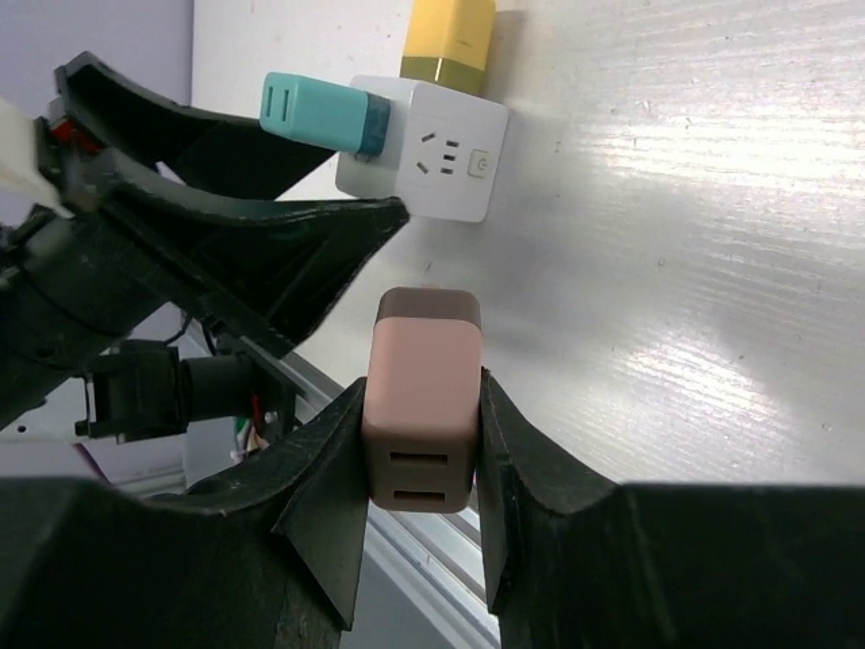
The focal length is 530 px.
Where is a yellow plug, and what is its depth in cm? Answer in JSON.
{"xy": [449, 39], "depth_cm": 24.3}
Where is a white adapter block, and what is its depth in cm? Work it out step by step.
Pixel: (437, 162)
Edges: (406, 204), (433, 84)
Apparent size = sqrt((433 - 406)**2 + (204 - 84)**2) = 123 px
Real size ~ 5.3 cm
Depth = focal length * real size / apparent size = 530 * 5.3 / 123 = 22.8 cm
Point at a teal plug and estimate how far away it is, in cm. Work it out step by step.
Pixel: (311, 111)
Edges: (263, 100), (385, 129)
Apparent size = sqrt((385 - 263)**2 + (129 - 100)**2) = 125 px
Real size ~ 5.4 cm
Depth = focal length * real size / apparent size = 530 * 5.4 / 125 = 22.9 cm
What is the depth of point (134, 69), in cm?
66.7
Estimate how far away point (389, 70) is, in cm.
33.7
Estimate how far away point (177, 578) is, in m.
0.05
